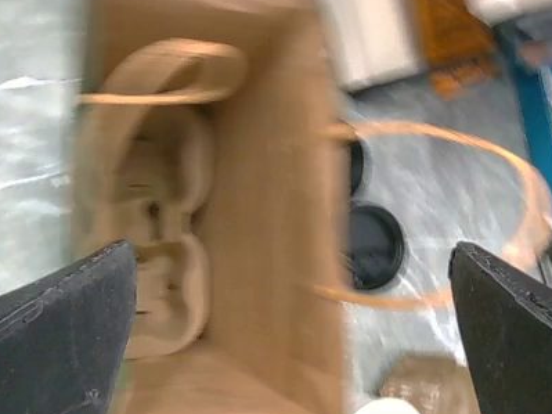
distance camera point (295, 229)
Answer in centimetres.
30.1 cm.
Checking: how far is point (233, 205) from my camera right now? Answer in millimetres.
That's 404 mm.
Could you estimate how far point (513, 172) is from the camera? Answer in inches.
The camera is 25.8 in from point (513, 172).
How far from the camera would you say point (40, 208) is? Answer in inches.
About 18.3 in from the camera.
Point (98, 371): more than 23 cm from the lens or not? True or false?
false
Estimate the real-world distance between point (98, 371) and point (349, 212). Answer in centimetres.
I'd say 45.2 cm.
